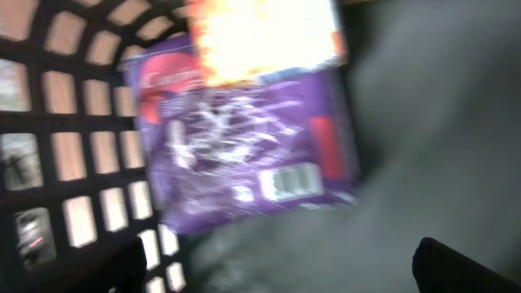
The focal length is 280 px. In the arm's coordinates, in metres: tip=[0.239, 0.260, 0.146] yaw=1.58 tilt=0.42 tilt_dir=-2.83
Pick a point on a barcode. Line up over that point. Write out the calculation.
Barcode: pixel (291, 183)
Where the gripper would land: (293, 201)
Offset right in the image ~ -0.001 m
Offset up in the image ~ 0.012 m
Image right, in the arm's axes = (cos(yaw), sin(yaw)) = (cos(1.58), sin(1.58)) = (-0.009, 1.000)
Image up, in the arm's axes = (-sin(yaw), cos(yaw)) = (-1.000, -0.009)
Move = offset right * image right + offset up * image up = -0.001 * (-0.009, 1.000) + 0.012 * (-1.000, -0.009) = (-0.012, -0.001) m
New position = tip + move = (0.239, 0.260) + (-0.012, -0.001) = (0.227, 0.259) m
Length of the move = sqrt((-0.012)**2 + (-0.001)**2) = 0.012 m
Lined up to begin with (within 0.02 m)? 0.012 < 0.02, so yes
